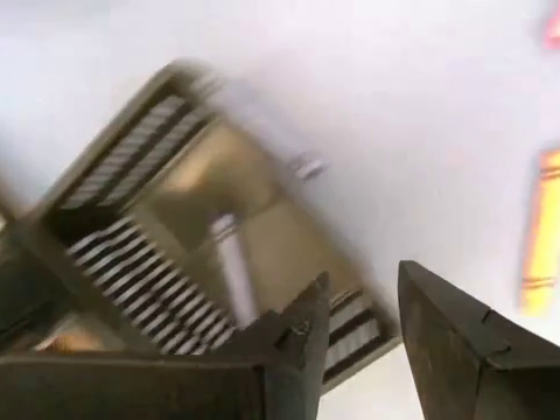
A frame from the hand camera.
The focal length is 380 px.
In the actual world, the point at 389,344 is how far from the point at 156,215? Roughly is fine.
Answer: Around 150 millimetres
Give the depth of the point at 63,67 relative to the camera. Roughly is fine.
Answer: Around 227 millimetres
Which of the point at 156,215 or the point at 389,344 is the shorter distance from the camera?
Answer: The point at 389,344
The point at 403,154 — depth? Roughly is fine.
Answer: Around 197 millimetres
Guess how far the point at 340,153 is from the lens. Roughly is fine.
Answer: Around 204 millimetres
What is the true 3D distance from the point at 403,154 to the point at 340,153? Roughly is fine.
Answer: Around 34 millimetres
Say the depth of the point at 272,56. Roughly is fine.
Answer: Around 200 millimetres
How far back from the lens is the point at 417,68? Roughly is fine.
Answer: Around 186 millimetres
